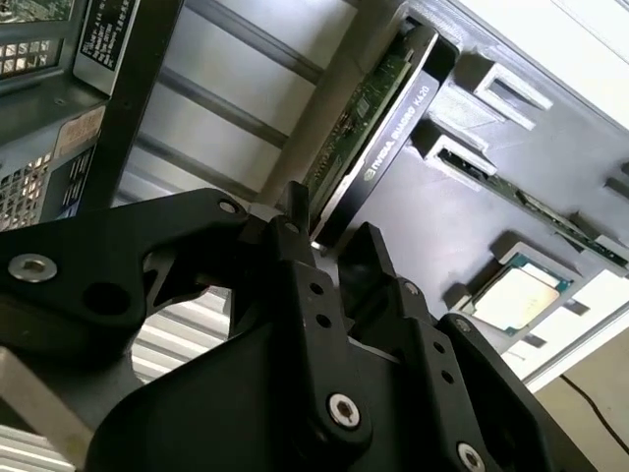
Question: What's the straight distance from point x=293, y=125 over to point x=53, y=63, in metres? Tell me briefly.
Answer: From point x=293, y=125 to point x=53, y=63 it is 0.111 meters.

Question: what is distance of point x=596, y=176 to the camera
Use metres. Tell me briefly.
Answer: The image puts point x=596, y=176 at a depth of 0.215 meters.

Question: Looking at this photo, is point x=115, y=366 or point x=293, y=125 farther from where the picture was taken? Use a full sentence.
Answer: Comparing point x=293, y=125 and point x=115, y=366, the more distant object is point x=293, y=125.

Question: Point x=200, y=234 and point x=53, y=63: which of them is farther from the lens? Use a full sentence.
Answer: Depth comparison of point x=200, y=234 and point x=53, y=63: the farther is point x=53, y=63.

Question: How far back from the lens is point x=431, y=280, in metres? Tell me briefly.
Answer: The depth of point x=431, y=280 is 0.255 meters.

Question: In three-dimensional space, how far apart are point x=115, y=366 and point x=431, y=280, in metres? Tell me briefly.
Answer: Point x=115, y=366 and point x=431, y=280 are 0.220 meters apart.

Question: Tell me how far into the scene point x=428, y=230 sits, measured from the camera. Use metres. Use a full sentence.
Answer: In this image, the depth of point x=428, y=230 is roughly 0.235 meters.

